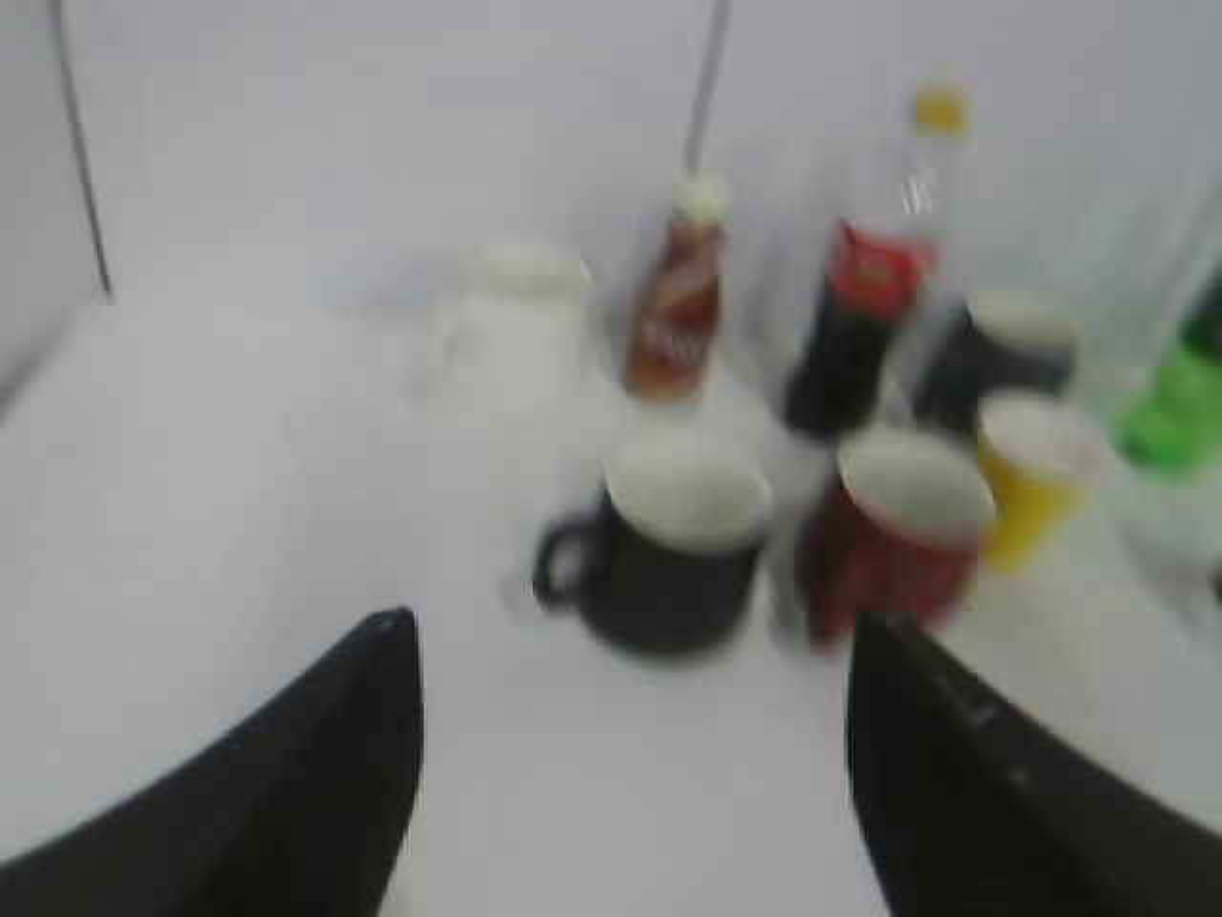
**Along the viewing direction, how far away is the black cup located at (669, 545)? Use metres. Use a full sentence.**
The black cup located at (669, 545) appears at a camera distance of 0.404 metres.

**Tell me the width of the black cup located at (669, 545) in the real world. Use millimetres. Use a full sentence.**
The true width of the black cup located at (669, 545) is 79 millimetres.

